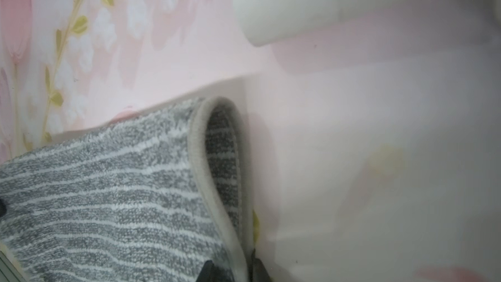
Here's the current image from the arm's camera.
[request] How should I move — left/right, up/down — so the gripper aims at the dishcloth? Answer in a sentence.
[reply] That's 6.9 centimeters to the left and 0.9 centimeters up.
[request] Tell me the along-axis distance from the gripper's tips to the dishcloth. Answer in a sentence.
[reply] It's 3.7 centimeters.
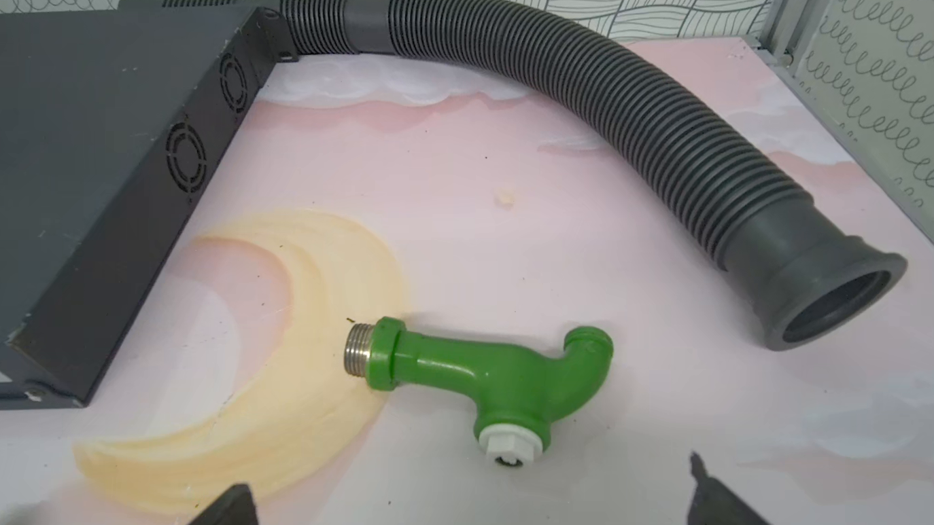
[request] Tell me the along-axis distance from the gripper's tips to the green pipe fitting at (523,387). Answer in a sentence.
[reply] It's 6.6 centimeters.
